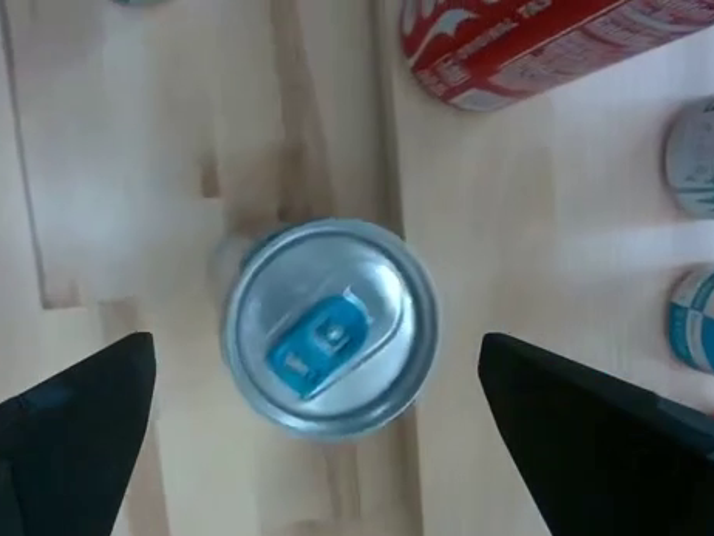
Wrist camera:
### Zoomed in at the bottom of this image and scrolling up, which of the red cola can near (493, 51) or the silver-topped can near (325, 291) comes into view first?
The silver-topped can.

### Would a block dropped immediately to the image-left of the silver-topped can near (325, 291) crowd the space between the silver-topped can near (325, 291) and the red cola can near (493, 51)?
No.

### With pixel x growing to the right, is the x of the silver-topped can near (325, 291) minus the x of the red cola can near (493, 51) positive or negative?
Negative.

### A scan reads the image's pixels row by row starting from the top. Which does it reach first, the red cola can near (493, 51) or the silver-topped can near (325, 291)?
The red cola can.

